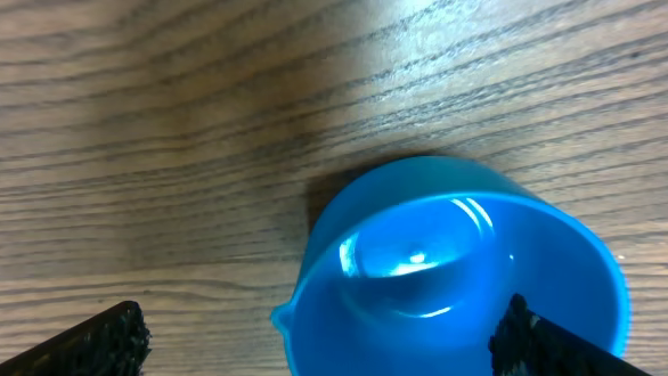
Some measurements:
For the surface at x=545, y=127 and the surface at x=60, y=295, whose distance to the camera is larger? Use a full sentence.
Comparing how far the surface at x=545, y=127 and the surface at x=60, y=295 are from the camera, the farther is the surface at x=60, y=295.
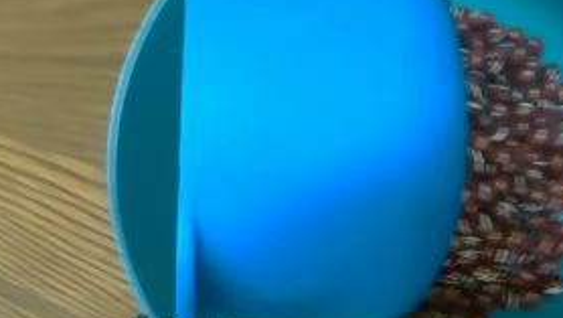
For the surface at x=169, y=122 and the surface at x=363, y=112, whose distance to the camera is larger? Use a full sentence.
Comparing how far the surface at x=169, y=122 and the surface at x=363, y=112 are from the camera, the farther is the surface at x=169, y=122.
